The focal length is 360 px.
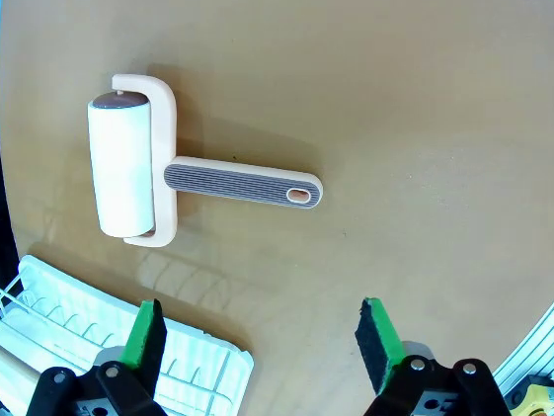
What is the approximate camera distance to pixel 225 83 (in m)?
0.236

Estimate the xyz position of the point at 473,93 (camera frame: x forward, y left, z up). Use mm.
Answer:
(204, -130, 76)

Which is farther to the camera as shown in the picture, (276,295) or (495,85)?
(276,295)

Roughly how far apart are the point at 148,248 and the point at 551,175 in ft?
1.167

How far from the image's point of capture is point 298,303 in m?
0.320

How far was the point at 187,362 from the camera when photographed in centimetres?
35.8

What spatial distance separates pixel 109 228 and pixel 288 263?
0.148 metres

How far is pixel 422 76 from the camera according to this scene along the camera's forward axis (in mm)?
207

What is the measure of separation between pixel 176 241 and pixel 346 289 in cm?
15.6

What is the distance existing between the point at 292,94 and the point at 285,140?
3.4 cm

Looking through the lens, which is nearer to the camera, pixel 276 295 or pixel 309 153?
pixel 309 153

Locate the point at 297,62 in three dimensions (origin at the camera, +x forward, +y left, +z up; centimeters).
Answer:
(22.0, -1.3, 9.4)

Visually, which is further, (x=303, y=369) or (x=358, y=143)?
(x=303, y=369)

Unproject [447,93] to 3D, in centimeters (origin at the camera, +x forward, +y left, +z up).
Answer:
(20.9, -11.2, 7.5)

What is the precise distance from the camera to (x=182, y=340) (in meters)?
0.342

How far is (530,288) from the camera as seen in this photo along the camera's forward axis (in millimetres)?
264

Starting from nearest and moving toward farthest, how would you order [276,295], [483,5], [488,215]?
[483,5], [488,215], [276,295]

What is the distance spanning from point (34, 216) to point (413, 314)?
410 millimetres

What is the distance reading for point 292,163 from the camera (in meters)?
0.256

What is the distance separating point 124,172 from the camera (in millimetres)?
224

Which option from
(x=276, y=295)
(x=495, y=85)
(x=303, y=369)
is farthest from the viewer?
(x=303, y=369)

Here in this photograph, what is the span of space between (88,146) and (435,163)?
28.1cm

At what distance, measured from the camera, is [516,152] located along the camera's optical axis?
0.708 ft
